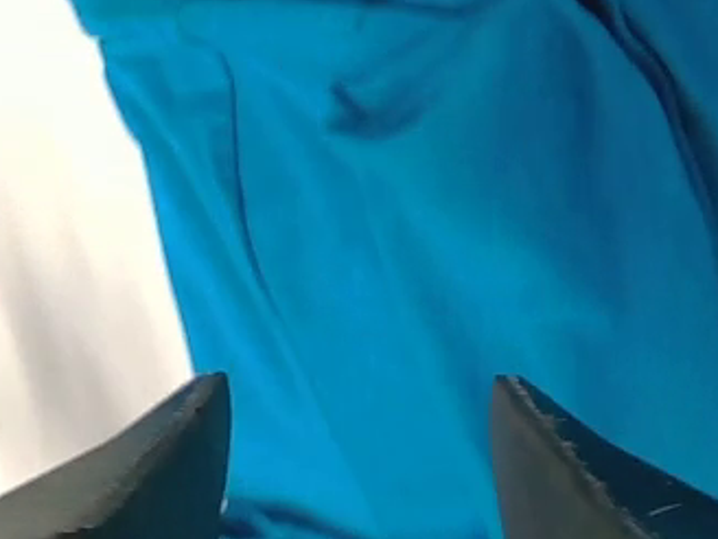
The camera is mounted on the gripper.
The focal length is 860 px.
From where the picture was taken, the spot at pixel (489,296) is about 20.6 cm away.
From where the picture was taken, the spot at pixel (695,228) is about 17.0 cm away.
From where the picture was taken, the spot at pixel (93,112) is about 29.0 cm away.
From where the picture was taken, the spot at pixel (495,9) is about 18.4 cm away.
